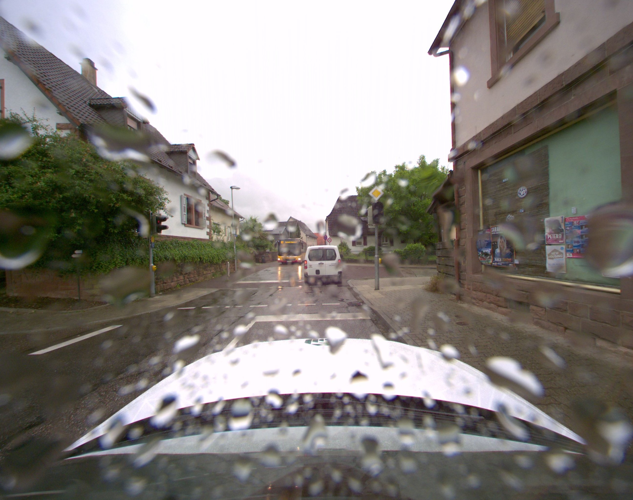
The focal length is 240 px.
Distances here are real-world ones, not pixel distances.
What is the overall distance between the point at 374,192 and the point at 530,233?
5.20m

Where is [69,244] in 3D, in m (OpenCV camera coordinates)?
(-7.73, -0.14, 7.30)

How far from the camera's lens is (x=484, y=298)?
503 cm

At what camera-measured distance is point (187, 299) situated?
8.20m

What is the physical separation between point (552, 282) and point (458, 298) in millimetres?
2201

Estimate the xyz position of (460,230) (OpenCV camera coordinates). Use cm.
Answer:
(343, -45, 580)

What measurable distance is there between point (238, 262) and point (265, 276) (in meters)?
5.74

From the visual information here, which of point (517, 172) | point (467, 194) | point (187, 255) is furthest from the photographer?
point (187, 255)

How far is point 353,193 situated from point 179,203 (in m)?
11.7

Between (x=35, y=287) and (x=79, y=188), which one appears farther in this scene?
(x=35, y=287)

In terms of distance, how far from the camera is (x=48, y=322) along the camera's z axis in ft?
18.8

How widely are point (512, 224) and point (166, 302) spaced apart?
9.63m

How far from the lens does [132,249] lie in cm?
829

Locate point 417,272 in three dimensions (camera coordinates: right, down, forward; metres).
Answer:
(6.35, 1.54, 15.64)

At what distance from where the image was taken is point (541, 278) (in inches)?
156

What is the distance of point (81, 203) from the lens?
6.46 metres

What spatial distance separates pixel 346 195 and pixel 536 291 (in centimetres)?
625

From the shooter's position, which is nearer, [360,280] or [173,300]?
[173,300]

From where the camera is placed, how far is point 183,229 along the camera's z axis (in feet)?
49.7

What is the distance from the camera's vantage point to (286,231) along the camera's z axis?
5390cm

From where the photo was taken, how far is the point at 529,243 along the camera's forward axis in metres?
4.21

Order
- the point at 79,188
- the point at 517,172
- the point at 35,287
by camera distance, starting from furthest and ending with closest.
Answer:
the point at 35,287, the point at 79,188, the point at 517,172

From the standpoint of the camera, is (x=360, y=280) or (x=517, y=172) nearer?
(x=517, y=172)
